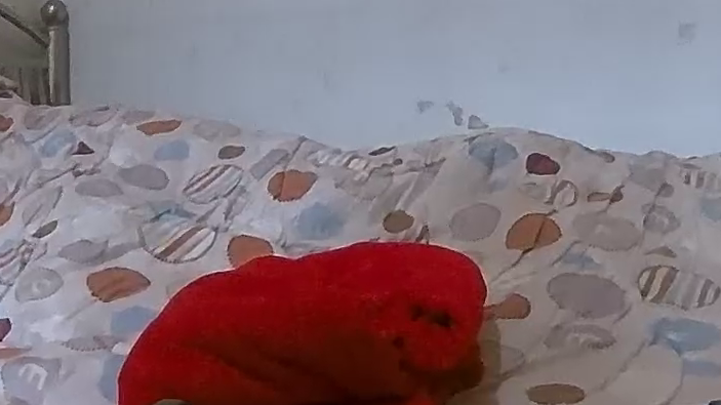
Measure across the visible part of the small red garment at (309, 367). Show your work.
True size: about 21.9 cm
Opposite edges: (118, 390), (478, 347)
Size in the image = sqrt((478 - 118)^2 + (390 - 347)^2) = 363 px
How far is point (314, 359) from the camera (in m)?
0.411
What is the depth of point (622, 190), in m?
0.894
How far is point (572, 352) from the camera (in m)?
0.574
